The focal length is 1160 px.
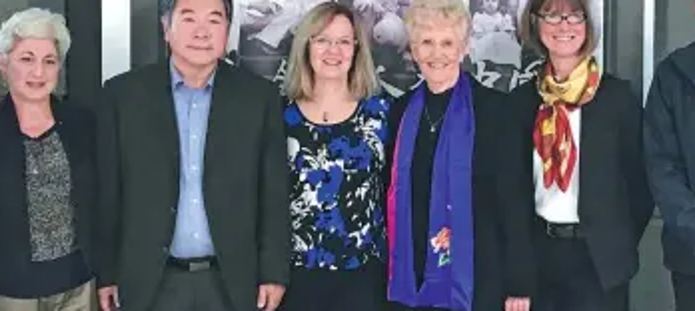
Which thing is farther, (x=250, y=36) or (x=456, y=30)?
(x=250, y=36)

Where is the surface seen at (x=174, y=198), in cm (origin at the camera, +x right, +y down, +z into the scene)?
(-43, 11, 293)

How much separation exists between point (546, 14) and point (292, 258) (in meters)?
0.91

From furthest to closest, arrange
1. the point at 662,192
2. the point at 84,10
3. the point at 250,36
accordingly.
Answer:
the point at 84,10 → the point at 250,36 → the point at 662,192

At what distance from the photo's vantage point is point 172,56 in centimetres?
300

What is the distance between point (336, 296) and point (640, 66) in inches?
55.5

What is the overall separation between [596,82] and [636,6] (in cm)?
83

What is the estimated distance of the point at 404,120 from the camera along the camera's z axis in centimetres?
305

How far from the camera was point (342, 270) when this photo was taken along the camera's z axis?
2.97m

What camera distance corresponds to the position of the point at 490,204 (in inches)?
118

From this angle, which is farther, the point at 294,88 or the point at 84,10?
the point at 84,10

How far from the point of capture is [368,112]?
9.84 feet

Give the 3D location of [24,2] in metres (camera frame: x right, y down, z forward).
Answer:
(-1.54, -0.73, 5.59)

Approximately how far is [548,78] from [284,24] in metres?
1.01

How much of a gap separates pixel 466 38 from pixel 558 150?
38cm

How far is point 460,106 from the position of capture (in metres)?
3.01

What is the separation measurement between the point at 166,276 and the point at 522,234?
918mm

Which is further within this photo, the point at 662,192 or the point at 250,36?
the point at 250,36

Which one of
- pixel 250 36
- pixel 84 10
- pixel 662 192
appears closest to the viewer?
pixel 662 192

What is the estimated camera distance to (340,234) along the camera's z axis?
2.97 m

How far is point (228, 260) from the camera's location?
115 inches

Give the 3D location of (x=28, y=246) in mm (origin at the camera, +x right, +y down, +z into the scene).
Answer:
(-775, 221, 2863)

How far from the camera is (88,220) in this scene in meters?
2.96
